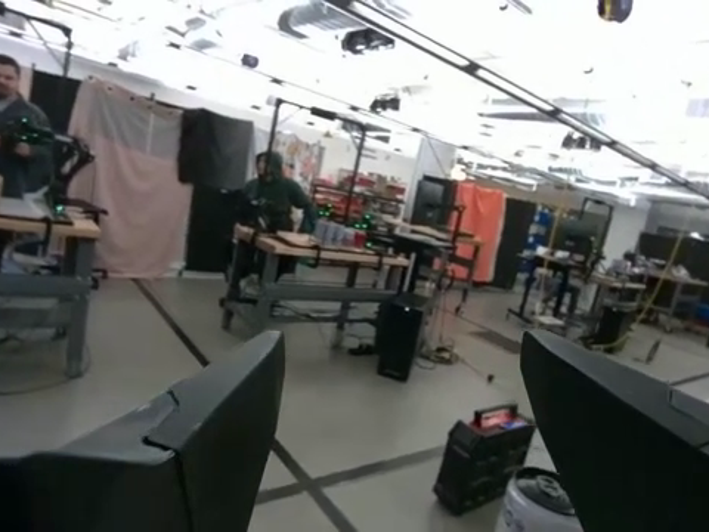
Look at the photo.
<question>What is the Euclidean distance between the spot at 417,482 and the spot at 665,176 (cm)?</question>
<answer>Approx. 481.9cm</answer>
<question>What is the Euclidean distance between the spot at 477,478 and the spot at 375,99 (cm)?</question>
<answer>Approx. 452.3cm</answer>
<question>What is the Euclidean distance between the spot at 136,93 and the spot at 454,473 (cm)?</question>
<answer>Approx. 451.6cm</answer>
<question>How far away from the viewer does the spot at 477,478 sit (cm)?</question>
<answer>Approx. 214.4cm</answer>
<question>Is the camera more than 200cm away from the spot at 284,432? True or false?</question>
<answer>True</answer>
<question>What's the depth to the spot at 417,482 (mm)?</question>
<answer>Approx. 2320mm</answer>
